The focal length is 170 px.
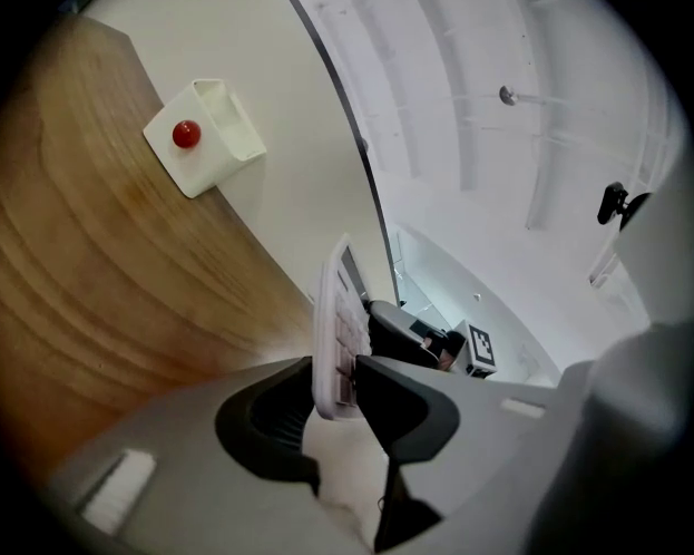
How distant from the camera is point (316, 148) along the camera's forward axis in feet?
0.792

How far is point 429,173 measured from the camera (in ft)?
9.970

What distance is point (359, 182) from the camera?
302 mm

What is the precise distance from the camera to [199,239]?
0.509 ft

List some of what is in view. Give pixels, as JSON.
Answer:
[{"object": "calculator", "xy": [335, 328]}]

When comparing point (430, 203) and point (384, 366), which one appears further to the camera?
point (430, 203)

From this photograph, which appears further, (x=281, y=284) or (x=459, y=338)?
(x=281, y=284)

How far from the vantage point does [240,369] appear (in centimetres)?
13.5

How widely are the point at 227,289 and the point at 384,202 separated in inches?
152.75

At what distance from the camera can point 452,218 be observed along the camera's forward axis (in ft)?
8.371

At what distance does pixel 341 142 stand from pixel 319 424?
45.3 cm

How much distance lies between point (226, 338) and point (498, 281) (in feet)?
8.885

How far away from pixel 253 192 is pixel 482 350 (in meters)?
0.426

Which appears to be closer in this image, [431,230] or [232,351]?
[232,351]

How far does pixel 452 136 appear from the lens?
205.4 cm

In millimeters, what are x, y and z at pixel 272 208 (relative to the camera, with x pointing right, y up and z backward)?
(-137, 127, -283)

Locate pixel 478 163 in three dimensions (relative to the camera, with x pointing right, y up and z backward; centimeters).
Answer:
(213.8, 184.4, -201.9)

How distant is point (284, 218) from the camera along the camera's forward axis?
30.3 cm
